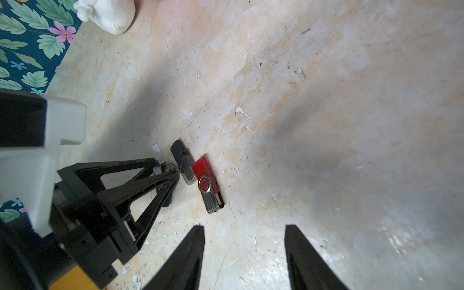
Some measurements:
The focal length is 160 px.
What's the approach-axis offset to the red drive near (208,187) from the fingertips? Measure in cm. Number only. 7.1
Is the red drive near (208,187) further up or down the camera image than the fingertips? up
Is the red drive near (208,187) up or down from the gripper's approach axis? down
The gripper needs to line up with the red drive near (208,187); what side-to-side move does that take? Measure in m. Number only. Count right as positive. -0.034
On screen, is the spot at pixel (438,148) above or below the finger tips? above
